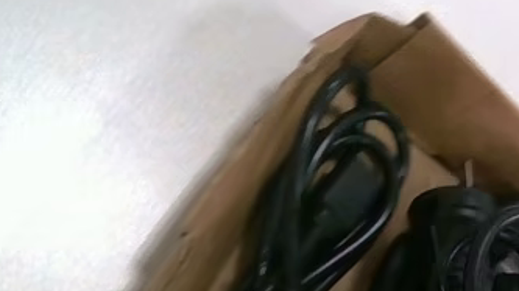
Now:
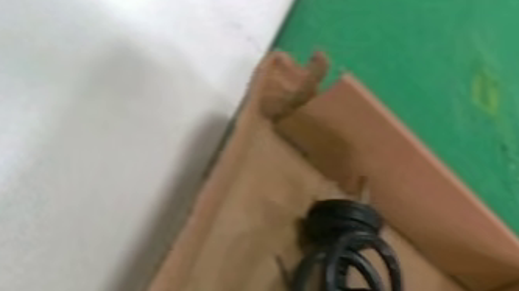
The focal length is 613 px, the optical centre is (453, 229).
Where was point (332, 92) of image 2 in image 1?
out of view
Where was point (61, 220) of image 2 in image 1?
out of view
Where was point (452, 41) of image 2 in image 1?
out of view
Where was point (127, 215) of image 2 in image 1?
out of view
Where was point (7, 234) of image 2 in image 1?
out of view
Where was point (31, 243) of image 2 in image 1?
out of view
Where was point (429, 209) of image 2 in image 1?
out of view
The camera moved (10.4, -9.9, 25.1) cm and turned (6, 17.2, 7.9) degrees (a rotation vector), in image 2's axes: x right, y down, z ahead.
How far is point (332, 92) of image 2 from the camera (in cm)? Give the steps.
In image 1: out of view, so can't triangulate
Depth ≈ 28.3 cm
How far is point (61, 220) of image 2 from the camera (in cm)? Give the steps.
In image 1: out of view, so can't triangulate
Depth ≈ 21.8 cm
